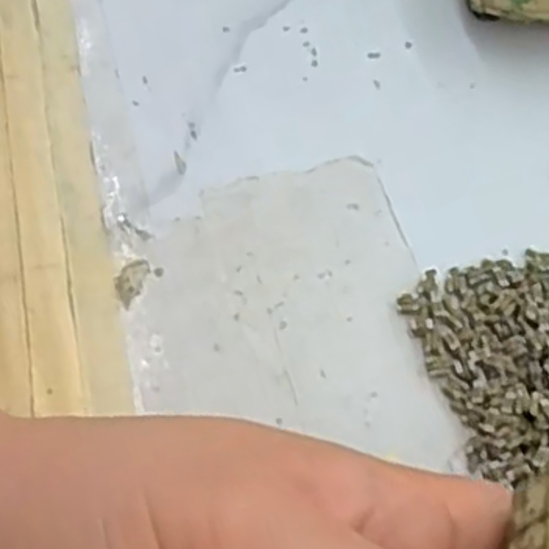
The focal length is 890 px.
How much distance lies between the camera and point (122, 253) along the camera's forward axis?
0.258m

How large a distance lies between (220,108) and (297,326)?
3.10 inches

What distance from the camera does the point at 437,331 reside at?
25.2 centimetres

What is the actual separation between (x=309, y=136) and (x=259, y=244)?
1.66 inches

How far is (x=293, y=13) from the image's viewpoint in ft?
1.006

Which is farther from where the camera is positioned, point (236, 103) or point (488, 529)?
point (236, 103)

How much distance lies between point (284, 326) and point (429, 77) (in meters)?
0.105

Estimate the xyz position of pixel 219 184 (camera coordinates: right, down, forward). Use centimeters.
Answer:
(-1.7, -2.8, 27.3)

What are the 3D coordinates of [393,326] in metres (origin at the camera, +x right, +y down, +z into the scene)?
(0.033, 0.014, 0.256)

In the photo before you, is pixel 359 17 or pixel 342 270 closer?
pixel 342 270

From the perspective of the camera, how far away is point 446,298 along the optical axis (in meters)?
0.258

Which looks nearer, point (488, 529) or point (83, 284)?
point (488, 529)

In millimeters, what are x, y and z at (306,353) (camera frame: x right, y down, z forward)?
(8, 21, 250)

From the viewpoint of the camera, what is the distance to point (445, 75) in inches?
11.80

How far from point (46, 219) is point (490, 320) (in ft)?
0.419

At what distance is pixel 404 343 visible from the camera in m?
0.254

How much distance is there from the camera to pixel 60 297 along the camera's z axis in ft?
0.805

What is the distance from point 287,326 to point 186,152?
66 mm

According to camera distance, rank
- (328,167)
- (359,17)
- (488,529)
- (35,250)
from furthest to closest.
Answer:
1. (359,17)
2. (328,167)
3. (35,250)
4. (488,529)

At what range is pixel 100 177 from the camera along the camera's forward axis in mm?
269

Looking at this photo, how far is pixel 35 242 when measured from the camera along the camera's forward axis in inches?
9.80

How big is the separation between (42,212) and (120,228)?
0.077ft

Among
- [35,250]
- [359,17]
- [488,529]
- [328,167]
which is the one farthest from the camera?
[359,17]
